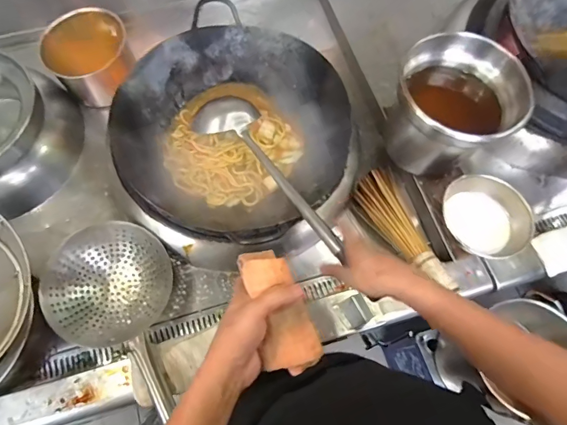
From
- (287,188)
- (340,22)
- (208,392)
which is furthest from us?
(340,22)

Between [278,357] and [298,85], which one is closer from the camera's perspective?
[278,357]

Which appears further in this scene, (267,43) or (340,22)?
(340,22)

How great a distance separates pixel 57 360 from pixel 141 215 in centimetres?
31.9

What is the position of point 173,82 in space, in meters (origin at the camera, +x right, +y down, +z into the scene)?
(-0.223, -0.262, 0.788)

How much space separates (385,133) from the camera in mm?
910

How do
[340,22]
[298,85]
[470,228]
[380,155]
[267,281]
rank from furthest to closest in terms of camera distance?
1. [340,22]
2. [380,155]
3. [298,85]
4. [470,228]
5. [267,281]

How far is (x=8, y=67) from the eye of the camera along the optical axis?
80.3cm

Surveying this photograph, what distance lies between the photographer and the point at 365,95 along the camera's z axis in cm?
96.2

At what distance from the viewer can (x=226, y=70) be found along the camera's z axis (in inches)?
32.65

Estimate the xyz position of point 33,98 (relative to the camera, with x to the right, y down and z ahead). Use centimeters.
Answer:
(-53.7, -24.5, 82.9)

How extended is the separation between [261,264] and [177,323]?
16.28 inches

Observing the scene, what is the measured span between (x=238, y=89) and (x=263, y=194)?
243 mm

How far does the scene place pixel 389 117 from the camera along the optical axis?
906mm

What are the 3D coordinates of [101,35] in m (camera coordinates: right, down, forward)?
(-0.405, -0.393, 0.866)

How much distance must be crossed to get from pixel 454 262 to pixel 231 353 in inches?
21.81

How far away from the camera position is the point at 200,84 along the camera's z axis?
2.694 feet

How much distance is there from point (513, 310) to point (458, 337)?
28.80 inches

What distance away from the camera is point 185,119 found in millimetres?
790

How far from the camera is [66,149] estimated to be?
0.90 metres

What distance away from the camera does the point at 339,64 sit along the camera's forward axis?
1.03m

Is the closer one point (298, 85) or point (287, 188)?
point (287, 188)

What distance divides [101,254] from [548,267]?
0.88 m
